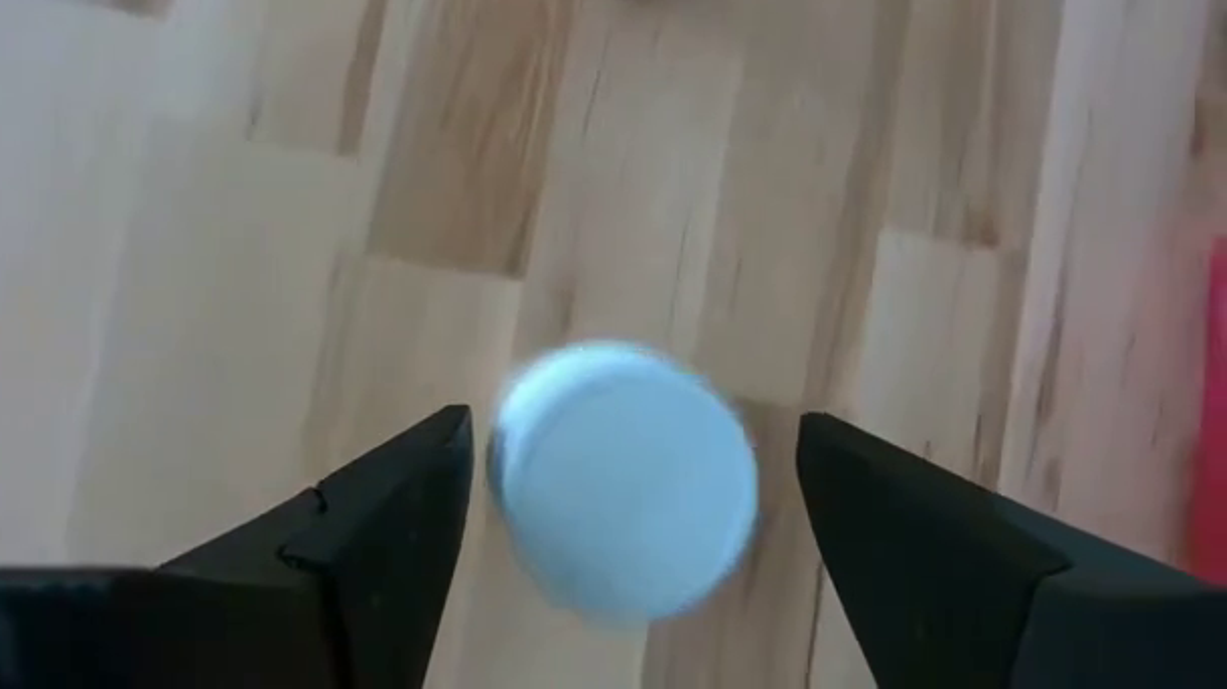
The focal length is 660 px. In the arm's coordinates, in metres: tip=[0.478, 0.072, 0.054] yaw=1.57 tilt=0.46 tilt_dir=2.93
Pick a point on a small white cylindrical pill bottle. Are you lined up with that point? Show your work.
Small white cylindrical pill bottle: pixel (625, 480)
Where the gripper would land: (646, 446)
Error right in the picture: about -0.007 m
Error up in the picture: about -0.003 m
Picture right, in the arm's axes = (cos(yaw), sin(yaw)) = (cos(1.57), sin(1.57)) = (0.001, 1.000)
Picture up, in the arm's axes = (-sin(yaw), cos(yaw)) = (-1.000, 0.001)
Move = error right * picture right + error up * picture up = -0.007 * (0.001, 1.000) + (-0.003) * (-1.000, 0.001) = (0.003, -0.007) m
Goal = tip + move = (0.478, 0.072) + (0.003, -0.007) = (0.481, 0.065) m
Length of the move = sqrt(0.003^2 + (-0.007)^2) = 0.008 m
Lined up (within 0.02 m)? 0.008 < 0.02, so yes
